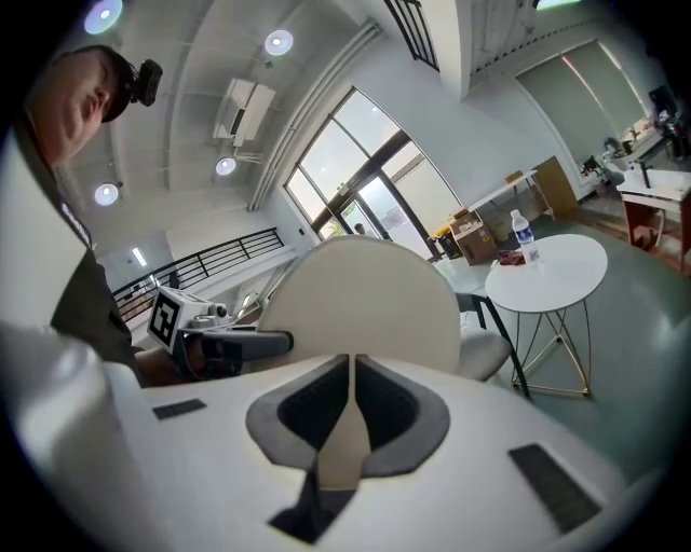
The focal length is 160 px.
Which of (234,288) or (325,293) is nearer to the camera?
(325,293)

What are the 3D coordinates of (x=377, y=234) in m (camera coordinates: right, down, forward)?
(0.650, -1.014, 3.838)

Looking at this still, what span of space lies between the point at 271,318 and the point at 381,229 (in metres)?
3.824

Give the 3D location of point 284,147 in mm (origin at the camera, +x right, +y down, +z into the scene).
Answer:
(-1720, -3376, 3417)

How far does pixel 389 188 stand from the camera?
127.78 inches

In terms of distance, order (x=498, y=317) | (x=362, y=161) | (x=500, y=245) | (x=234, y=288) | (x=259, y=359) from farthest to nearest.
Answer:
(x=234, y=288), (x=362, y=161), (x=500, y=245), (x=498, y=317), (x=259, y=359)

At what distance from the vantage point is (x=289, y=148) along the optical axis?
360.0cm

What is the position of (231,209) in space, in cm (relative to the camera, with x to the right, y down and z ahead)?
(-372.5, -209.4, 423.2)

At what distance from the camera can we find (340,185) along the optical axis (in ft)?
12.188

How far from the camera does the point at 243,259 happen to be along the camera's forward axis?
13.525ft

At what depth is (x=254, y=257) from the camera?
426.8 cm

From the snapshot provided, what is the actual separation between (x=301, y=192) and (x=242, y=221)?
82.23 inches

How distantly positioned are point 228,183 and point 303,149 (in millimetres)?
2715

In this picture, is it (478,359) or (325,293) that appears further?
(478,359)

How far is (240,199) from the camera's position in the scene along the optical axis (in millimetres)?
4498

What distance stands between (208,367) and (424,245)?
3806 millimetres

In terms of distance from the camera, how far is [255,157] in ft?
11.717

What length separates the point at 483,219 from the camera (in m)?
2.067

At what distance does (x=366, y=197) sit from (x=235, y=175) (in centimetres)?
421.9

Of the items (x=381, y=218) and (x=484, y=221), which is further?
(x=381, y=218)

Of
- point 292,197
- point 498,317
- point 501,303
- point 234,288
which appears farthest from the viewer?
point 292,197

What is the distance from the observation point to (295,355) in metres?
0.169

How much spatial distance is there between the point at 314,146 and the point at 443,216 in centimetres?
369.1
